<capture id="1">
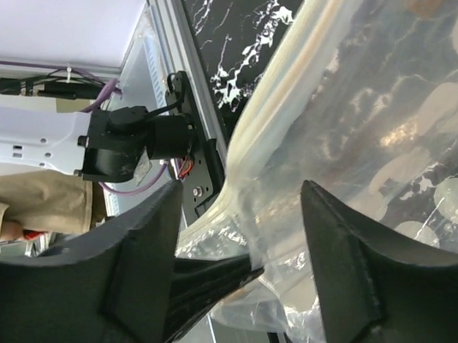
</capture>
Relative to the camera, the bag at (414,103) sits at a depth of 0.234 metres.
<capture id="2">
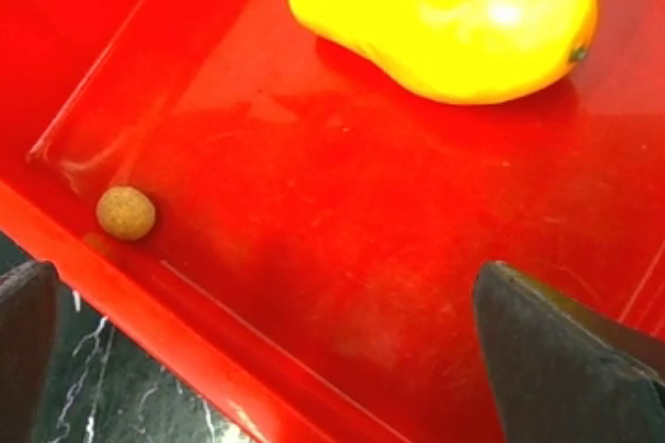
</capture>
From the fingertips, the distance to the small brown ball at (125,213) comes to 0.161 metres.
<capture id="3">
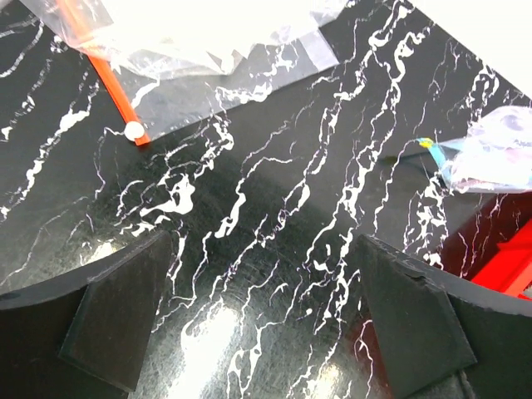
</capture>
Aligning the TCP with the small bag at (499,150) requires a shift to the right.
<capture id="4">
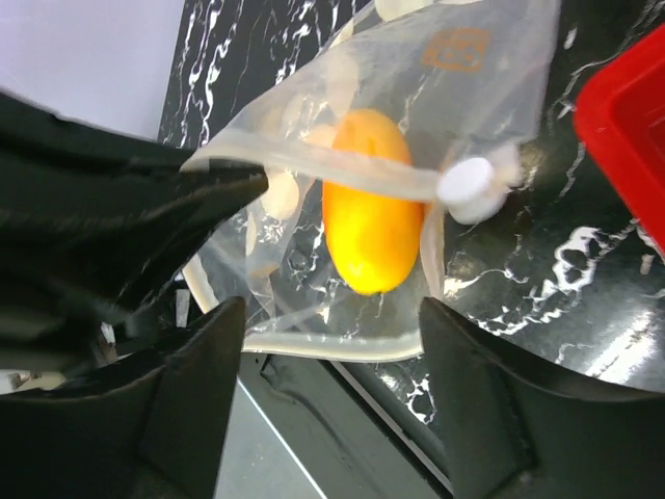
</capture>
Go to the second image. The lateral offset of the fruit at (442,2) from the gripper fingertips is 0.061 metres right.
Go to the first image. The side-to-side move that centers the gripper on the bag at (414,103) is 0.121 metres right.
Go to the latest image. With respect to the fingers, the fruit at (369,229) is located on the right.
